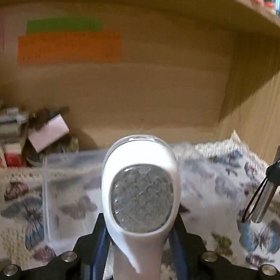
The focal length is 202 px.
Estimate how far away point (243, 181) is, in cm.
41.6
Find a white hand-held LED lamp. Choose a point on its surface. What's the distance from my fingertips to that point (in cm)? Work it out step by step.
Where the fingertips would meet: at (139, 220), depth ≈ 13.1 cm
White hand-held LED lamp: at (140, 185), depth ≈ 9.6 cm
Ahead = object depth - fingertip depth = 9.6 - 13.1 = -3.5 cm
Right of the fingertips ≈ 0.0 cm
Down from the fingertips ≈ -2.6 cm
Straight-line distance = √(ahead² + right² + down²) = √((-3.5)² + 0.0² + (-2.6)²) = 4.4 cm
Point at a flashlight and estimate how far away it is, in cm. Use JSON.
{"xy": [268, 185], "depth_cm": 18.1}
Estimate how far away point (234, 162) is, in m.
0.480
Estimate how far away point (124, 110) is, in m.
0.442
